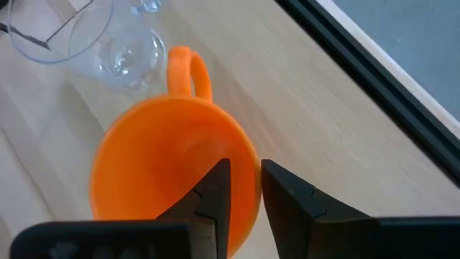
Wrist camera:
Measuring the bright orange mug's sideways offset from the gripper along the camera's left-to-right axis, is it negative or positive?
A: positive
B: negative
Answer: B: negative
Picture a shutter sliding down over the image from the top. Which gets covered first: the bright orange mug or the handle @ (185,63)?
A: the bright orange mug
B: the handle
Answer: B: the handle
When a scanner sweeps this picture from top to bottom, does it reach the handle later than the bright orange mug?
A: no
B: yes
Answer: A: no
